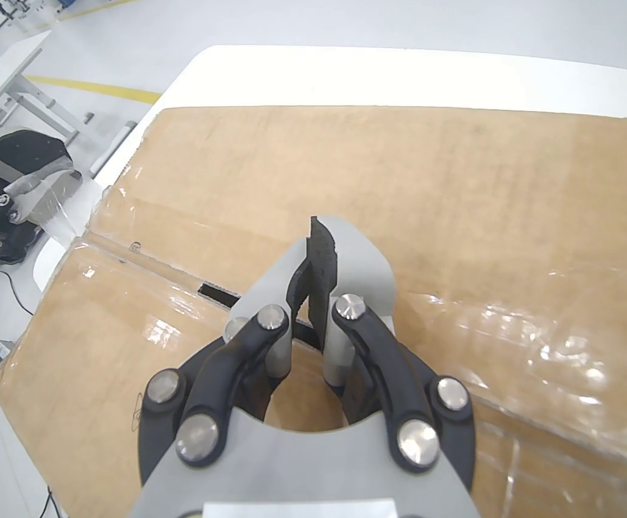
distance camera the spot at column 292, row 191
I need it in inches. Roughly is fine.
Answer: That's 6 in.
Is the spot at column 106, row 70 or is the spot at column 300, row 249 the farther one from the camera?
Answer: The more distant is the spot at column 106, row 70.
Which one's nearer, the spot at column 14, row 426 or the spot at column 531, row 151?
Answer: The spot at column 531, row 151 is nearer the lens.
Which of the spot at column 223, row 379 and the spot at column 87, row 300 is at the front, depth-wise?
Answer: The spot at column 223, row 379 is the nearer one.
